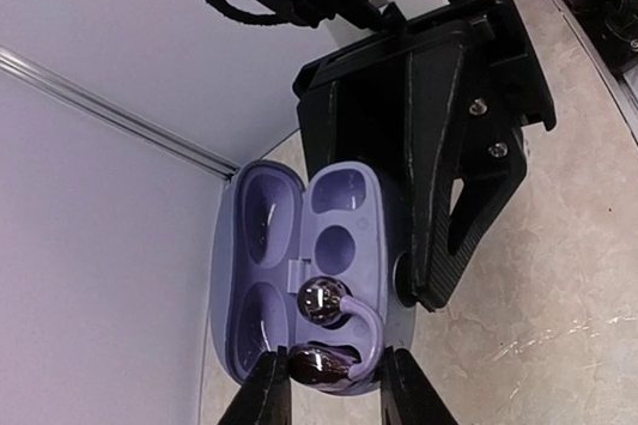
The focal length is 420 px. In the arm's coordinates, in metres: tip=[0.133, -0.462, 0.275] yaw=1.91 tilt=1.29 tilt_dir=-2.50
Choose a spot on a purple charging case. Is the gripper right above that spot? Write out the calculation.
Purple charging case: at (284, 235)
Going straight down, the gripper lands at: (334, 367)
Offset right in the picture ≈ -0.012 m
Offset up in the picture ≈ 0.039 m
Picture right, in the arm's axes = (cos(yaw), sin(yaw)) = (cos(1.91), sin(1.91)) = (-0.333, 0.943)
Picture up, in the arm's axes = (-sin(yaw), cos(yaw)) = (-0.943, -0.333)
Move = offset right * picture right + offset up * picture up = -0.012 * (-0.333, 0.943) + 0.039 * (-0.943, -0.333) = (-0.033, -0.024) m
Target = tip + move = (0.133, -0.462) + (-0.033, -0.024) = (0.100, -0.486) m
Length of the move = sqrt((-0.033)^2 + (-0.024)^2) = 0.041 m
Lined up (within 0.02 m)? 0.041 >= 0.02, so no
